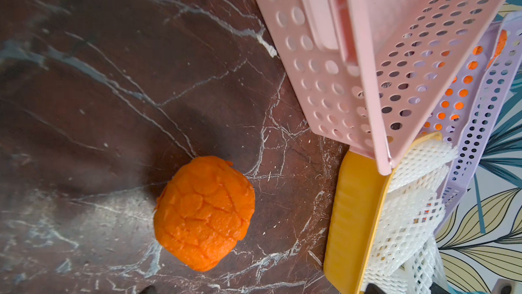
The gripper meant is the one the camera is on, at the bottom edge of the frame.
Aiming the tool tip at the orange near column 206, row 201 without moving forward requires 2.8 cm to the left and 2.8 cm up.
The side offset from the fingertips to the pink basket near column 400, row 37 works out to 15.4 cm to the right.
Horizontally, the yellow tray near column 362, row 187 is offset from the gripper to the right.
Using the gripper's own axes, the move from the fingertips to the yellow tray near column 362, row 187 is 11.5 cm to the right, 2.7 cm down and 13.8 cm forward.
